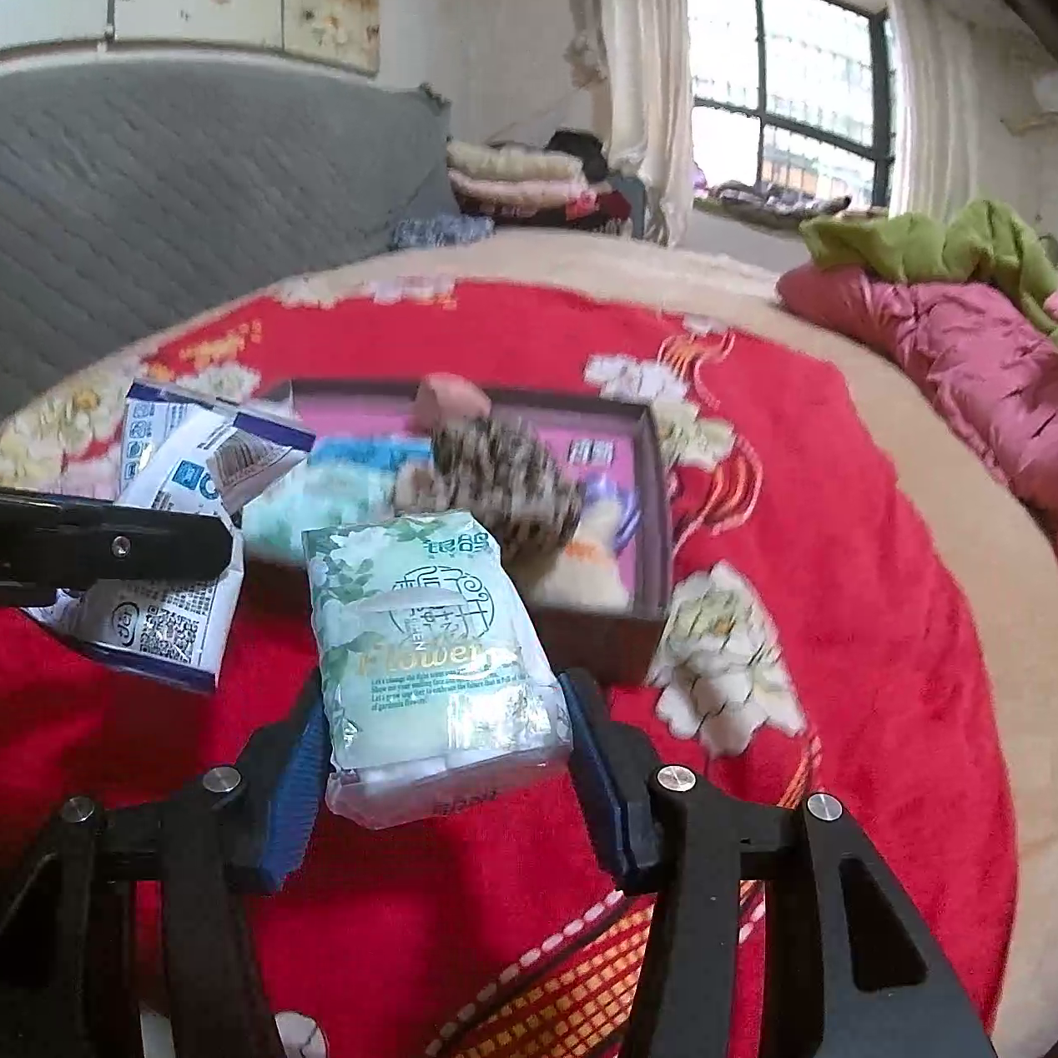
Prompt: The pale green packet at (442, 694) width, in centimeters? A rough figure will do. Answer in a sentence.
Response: The real width of the pale green packet at (442, 694) is roughly 5 cm.

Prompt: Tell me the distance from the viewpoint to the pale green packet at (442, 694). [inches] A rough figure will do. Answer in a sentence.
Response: Looking through the camera, the pale green packet at (442, 694) is about 4 in away.

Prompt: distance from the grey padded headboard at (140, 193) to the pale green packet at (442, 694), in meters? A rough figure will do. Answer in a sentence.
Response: A straight line from the grey padded headboard at (140, 193) to the pale green packet at (442, 694) would be 0.92 m long.

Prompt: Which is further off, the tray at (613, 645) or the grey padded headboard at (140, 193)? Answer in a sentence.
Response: Between the tray at (613, 645) and the grey padded headboard at (140, 193), the greater distance from the camera belongs to the grey padded headboard.

